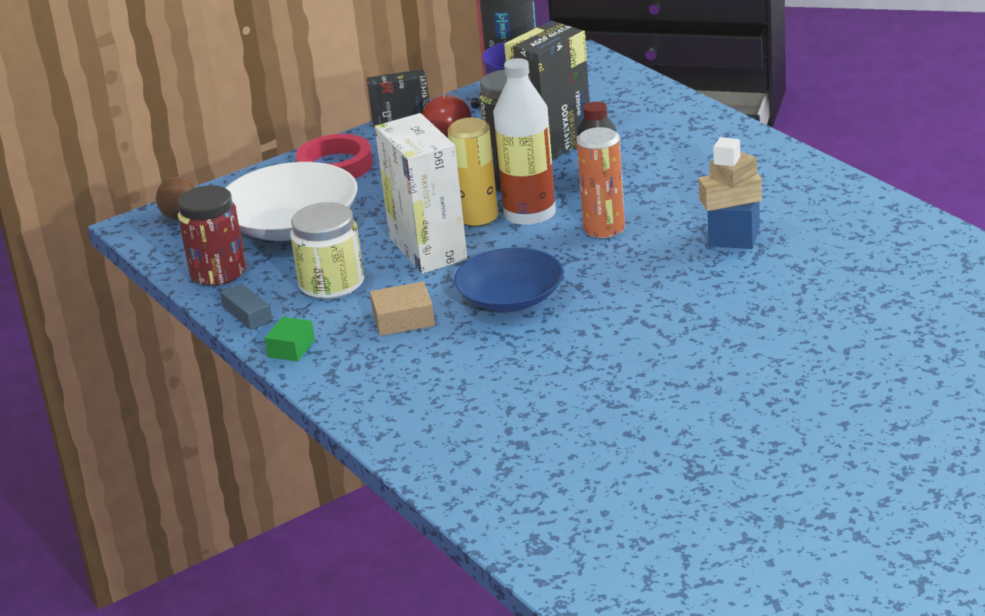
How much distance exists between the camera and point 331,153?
2.795 m

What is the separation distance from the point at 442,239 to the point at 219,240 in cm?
27.4

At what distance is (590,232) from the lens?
8.281 feet

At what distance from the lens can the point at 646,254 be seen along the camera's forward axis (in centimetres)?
248.5

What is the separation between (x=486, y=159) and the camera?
2537 mm

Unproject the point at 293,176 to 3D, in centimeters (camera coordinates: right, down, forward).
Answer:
(-26.6, -17.5, 268.7)

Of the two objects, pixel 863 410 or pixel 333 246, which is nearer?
pixel 863 410

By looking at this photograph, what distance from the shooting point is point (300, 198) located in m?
2.676

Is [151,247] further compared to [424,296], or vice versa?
[151,247]

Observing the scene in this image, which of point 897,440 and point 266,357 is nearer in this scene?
point 897,440

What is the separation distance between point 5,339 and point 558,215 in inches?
75.42

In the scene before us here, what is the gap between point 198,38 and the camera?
120.13 inches

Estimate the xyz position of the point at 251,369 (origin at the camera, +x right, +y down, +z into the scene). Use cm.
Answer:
(-28.2, 7.2, 234.6)

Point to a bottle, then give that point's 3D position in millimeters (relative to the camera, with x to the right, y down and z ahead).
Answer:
[523, 148], at (39, -199, 2519)

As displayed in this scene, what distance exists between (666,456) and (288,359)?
489 mm

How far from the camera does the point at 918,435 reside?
2.113 m

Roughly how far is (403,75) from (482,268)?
0.487 meters

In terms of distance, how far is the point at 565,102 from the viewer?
106.37 inches
